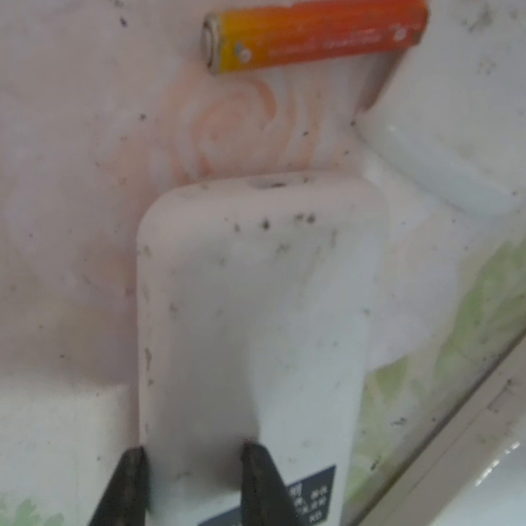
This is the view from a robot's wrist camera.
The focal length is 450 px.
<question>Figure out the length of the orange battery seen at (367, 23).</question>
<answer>4 cm</answer>
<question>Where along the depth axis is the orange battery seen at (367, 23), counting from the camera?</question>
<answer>8 cm</answer>
